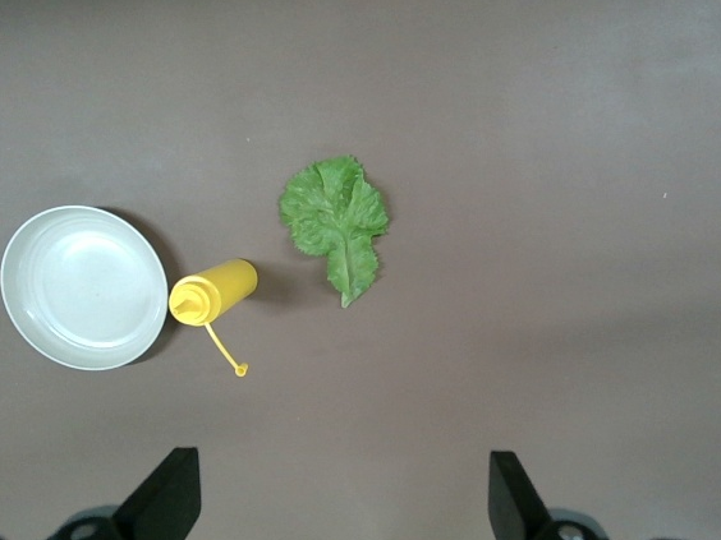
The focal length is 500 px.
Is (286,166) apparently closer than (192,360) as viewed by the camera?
Yes

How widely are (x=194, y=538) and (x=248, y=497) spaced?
0.106 m

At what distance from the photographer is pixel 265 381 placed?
631 millimetres

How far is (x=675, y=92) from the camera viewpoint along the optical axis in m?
0.523

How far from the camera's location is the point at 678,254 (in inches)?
21.68

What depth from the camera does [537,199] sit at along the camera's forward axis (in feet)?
1.829

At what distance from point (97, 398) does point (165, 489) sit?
2.040 ft

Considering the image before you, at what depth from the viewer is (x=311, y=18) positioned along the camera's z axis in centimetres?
55.1

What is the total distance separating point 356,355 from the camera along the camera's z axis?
2.008ft

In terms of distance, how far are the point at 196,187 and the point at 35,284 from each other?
9.61 inches

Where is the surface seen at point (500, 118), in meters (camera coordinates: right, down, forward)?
(0.156, -0.169, 0.547)

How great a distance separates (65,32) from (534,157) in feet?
1.804

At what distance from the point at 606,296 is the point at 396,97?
33.5cm

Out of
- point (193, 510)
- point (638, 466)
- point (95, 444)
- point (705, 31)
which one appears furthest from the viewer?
point (95, 444)

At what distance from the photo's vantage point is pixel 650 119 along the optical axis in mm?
531

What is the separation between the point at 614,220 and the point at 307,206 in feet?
1.155

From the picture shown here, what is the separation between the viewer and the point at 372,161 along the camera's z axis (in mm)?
571

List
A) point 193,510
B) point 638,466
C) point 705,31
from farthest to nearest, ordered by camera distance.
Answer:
point 638,466 → point 705,31 → point 193,510

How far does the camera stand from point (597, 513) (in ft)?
2.015

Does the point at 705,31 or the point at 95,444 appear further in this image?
the point at 95,444

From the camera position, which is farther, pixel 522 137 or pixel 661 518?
pixel 661 518

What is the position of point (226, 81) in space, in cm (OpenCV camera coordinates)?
(-15.1, -21.5, 57.2)

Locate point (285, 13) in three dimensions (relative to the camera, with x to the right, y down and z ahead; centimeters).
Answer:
(-8.2, -28.3, 55.3)
